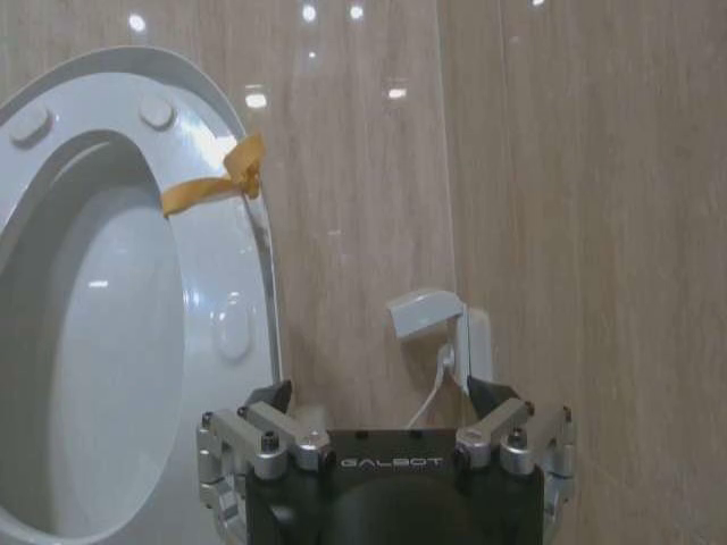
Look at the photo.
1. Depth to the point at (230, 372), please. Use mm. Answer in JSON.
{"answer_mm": 326}
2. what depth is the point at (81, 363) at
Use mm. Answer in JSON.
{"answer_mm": 393}
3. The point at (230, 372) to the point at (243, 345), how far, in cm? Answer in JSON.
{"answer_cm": 2.1}
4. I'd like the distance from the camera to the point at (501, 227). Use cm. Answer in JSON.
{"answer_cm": 50.6}
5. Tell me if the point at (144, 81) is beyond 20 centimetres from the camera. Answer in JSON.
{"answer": true}
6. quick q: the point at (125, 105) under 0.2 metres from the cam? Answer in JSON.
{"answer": false}
